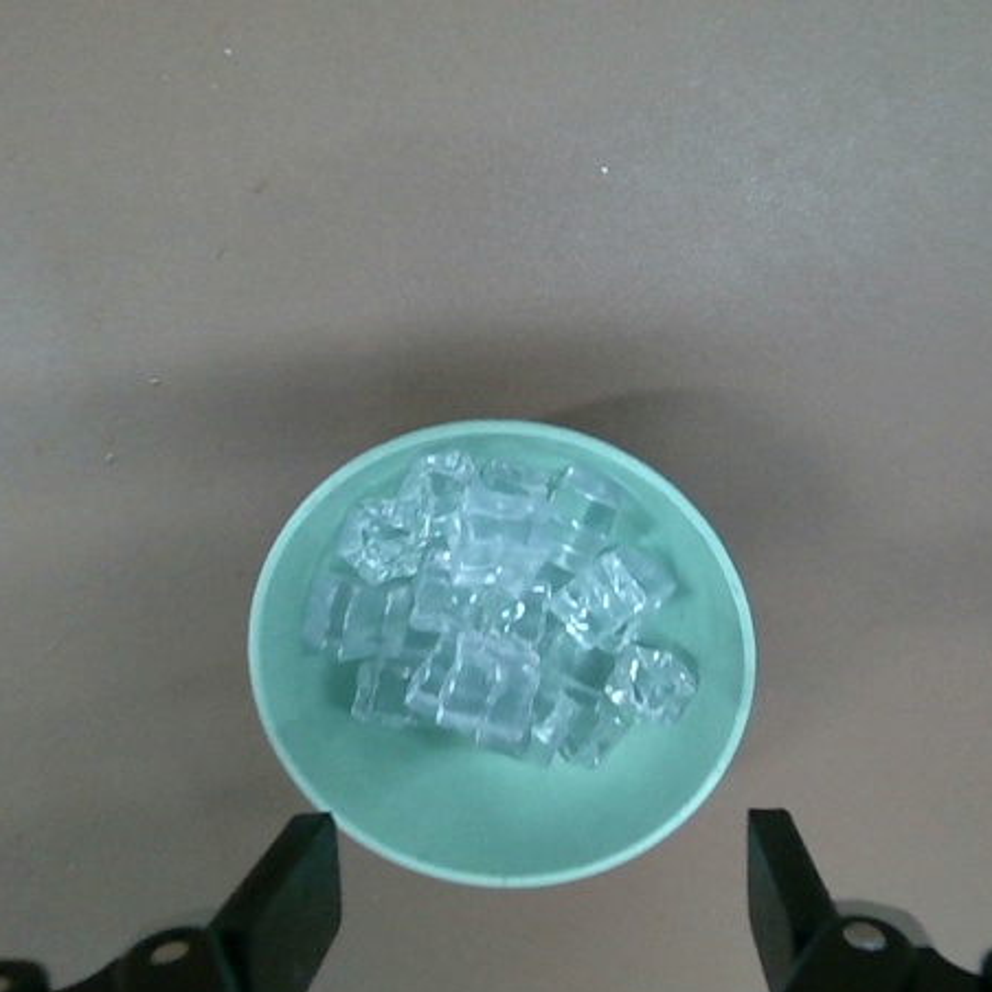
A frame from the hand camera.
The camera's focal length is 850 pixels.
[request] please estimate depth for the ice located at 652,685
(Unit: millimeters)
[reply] 257 mm from the camera.
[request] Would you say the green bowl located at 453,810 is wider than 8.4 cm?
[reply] yes
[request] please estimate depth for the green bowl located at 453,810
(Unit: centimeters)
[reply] Maybe 26.0 cm.
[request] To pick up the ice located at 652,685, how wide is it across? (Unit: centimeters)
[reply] roughly 2.4 cm
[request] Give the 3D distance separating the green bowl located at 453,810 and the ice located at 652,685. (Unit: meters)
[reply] It comes to 0.072 m.
